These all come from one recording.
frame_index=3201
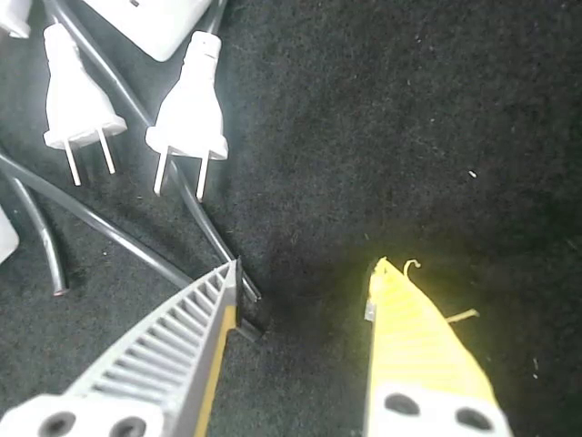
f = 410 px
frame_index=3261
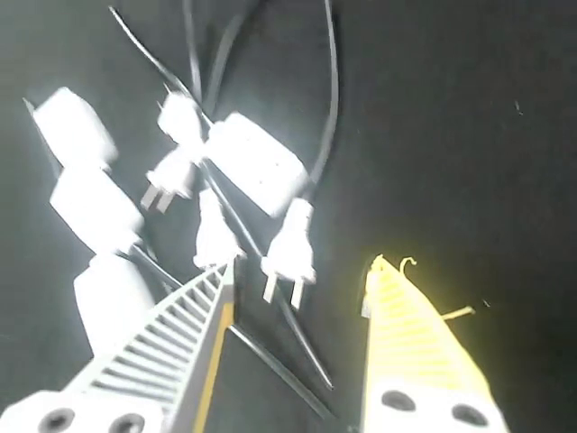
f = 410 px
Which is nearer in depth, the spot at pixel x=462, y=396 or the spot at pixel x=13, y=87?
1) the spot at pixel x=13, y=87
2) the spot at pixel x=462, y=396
2) the spot at pixel x=462, y=396
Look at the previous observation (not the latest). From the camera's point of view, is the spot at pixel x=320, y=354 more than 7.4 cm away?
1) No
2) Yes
2) Yes
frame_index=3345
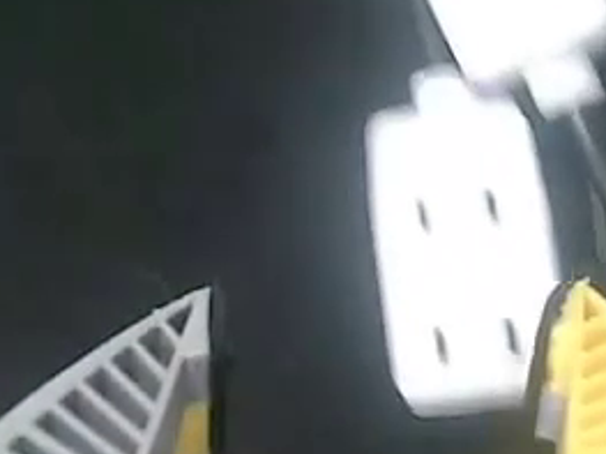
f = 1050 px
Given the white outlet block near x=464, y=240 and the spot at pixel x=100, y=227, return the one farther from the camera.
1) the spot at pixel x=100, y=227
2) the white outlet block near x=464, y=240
1) the spot at pixel x=100, y=227
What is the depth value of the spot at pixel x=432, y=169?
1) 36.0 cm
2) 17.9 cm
2) 17.9 cm
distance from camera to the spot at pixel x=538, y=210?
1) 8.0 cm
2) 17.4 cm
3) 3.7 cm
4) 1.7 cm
2) 17.4 cm
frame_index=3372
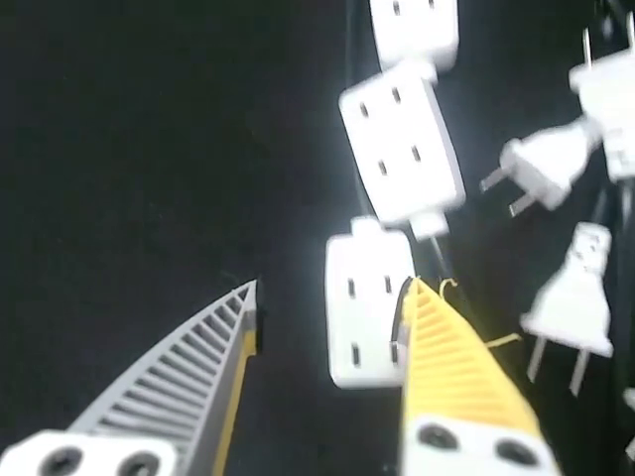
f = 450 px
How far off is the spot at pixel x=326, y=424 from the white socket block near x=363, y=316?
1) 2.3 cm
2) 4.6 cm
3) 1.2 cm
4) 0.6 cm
2) 4.6 cm
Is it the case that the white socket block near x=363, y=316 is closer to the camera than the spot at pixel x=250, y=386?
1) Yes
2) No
1) Yes
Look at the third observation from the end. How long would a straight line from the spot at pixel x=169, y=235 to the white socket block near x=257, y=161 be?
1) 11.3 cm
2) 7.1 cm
2) 7.1 cm
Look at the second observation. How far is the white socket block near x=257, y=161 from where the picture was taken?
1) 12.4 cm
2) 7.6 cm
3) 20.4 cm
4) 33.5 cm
3) 20.4 cm
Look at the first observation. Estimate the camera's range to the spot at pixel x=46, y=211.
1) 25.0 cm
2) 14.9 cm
2) 14.9 cm
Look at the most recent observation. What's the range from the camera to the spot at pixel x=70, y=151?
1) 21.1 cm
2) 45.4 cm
1) 21.1 cm
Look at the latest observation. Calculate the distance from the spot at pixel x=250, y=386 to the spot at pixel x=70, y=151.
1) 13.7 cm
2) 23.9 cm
1) 13.7 cm
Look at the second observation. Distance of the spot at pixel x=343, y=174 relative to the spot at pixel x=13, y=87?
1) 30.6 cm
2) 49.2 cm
1) 30.6 cm
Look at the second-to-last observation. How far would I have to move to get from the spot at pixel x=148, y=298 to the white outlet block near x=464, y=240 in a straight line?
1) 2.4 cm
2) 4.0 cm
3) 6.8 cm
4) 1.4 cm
3) 6.8 cm
